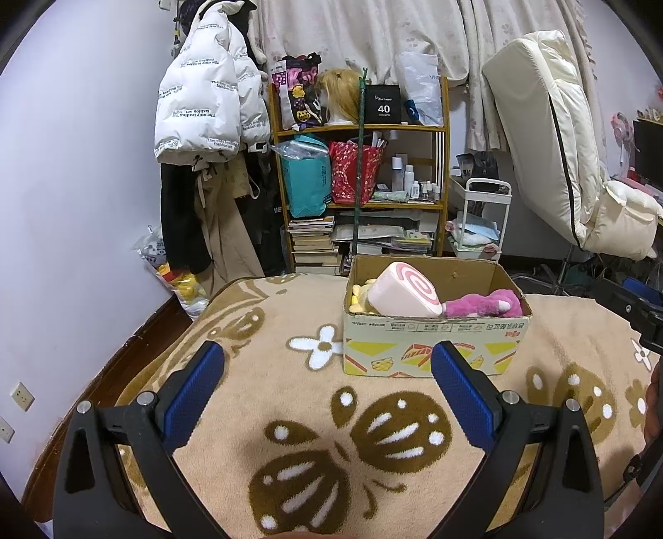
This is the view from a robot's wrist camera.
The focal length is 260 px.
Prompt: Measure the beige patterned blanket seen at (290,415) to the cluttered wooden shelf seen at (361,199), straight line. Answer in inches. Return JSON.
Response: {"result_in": 34.3}

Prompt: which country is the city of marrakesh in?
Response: marrakesh is in morocco.

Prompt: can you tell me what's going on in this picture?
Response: two black grippers with blue pads reach over a bed with a patterned blanket and a box of soft toys, in a bedroom with a cluttered shelf, hanging clothes and a white chair.

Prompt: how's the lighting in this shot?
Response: bright and fairly even

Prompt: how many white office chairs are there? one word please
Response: one

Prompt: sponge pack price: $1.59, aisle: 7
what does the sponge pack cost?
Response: $1.59

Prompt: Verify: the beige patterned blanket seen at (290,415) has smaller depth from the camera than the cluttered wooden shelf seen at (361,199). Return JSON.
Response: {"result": true}

